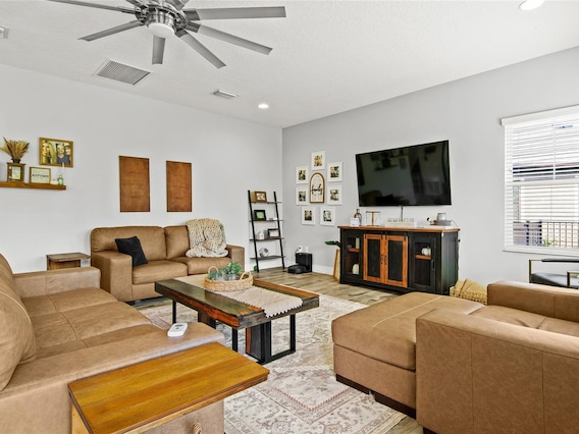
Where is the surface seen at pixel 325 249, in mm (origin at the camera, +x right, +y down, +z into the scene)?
(657, 577, 6147)

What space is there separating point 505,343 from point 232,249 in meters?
4.17

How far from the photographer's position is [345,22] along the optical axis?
303cm

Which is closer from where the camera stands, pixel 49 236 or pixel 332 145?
pixel 49 236

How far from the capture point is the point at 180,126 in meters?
5.60

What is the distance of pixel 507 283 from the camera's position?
2.33m

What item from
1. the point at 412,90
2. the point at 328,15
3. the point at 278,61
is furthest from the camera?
the point at 412,90

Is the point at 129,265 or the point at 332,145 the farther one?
the point at 332,145

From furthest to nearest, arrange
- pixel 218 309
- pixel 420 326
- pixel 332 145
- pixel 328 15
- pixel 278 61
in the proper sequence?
1. pixel 332 145
2. pixel 278 61
3. pixel 328 15
4. pixel 218 309
5. pixel 420 326

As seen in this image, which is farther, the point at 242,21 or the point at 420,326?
the point at 242,21

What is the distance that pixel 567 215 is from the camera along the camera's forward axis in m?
3.57

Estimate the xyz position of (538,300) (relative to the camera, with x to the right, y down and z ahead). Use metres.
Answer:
(1.58, 0.53, 2.11)

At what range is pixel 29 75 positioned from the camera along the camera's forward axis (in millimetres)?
4277

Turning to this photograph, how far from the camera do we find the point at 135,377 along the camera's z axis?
125 cm

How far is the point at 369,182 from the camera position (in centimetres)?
535

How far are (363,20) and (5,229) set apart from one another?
14.8ft

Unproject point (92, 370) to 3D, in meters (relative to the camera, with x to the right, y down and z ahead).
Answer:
(-0.72, 0.57, 1.29)

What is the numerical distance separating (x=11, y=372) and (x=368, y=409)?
1649 millimetres

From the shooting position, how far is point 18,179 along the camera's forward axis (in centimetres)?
415

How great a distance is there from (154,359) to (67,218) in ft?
12.9

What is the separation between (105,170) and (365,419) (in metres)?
4.58

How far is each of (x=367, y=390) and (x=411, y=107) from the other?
405 centimetres

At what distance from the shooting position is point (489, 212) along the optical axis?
4.11 metres
